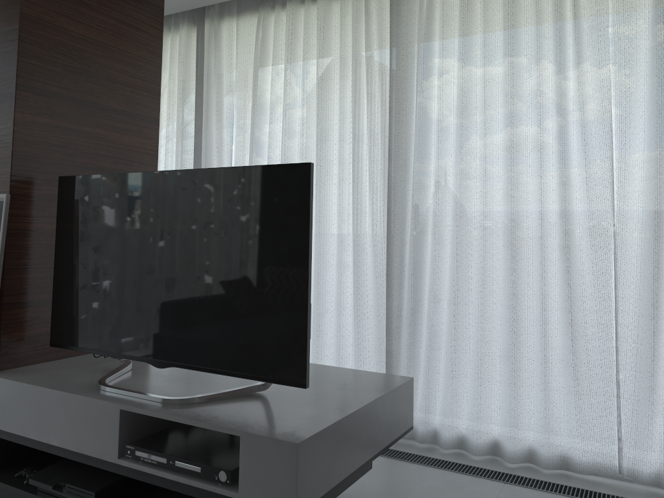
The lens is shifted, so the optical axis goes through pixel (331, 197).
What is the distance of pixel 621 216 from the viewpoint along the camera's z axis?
256 cm

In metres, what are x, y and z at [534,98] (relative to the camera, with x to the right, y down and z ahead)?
(0.99, -0.48, 2.80)

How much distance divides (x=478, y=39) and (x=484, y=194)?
810mm

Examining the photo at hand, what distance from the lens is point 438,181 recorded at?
117 inches

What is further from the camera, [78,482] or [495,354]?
[495,354]

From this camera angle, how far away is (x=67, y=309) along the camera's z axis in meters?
2.32

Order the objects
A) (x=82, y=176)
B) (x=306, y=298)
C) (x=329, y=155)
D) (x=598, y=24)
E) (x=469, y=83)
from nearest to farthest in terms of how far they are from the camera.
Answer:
1. (x=306, y=298)
2. (x=82, y=176)
3. (x=598, y=24)
4. (x=469, y=83)
5. (x=329, y=155)

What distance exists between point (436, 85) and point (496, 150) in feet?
1.60

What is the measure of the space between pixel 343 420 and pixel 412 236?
136cm

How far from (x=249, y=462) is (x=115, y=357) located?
99cm

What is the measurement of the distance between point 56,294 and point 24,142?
0.64 m

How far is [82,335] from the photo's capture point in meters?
2.26

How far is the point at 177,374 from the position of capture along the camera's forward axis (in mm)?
2267

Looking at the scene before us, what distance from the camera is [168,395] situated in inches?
77.2

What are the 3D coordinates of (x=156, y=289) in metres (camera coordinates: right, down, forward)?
(-0.64, 0.33, 2.09)

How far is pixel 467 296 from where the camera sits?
9.46 ft

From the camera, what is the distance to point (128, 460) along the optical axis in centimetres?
183

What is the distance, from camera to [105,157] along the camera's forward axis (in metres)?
2.72

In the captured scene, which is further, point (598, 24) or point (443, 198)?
point (443, 198)

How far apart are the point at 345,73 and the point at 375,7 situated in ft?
1.34

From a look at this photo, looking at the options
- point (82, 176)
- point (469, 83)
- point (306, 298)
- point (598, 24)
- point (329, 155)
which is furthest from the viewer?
point (329, 155)

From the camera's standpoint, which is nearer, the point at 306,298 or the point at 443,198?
the point at 306,298

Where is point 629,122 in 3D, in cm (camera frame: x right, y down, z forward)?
(134, -34, 257)
